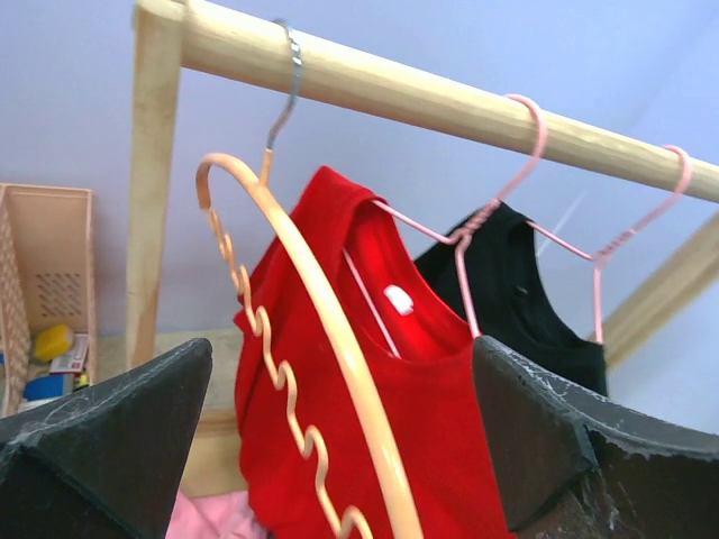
In the gripper's forward direction, the gap from the tips to the black shirt located at <515, 313> measures 8.0 inches.
To line up with the black shirt located at <515, 313>, the gripper must shift right.
